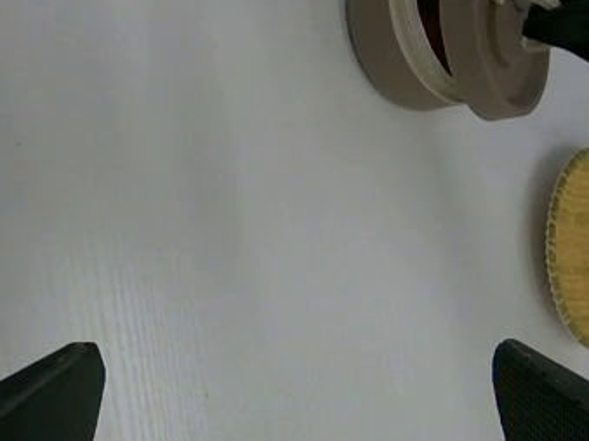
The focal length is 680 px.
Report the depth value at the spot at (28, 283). 11.6 in.
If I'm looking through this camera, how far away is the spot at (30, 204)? 11.7 in.
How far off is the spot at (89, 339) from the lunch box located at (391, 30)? 9.7 in.
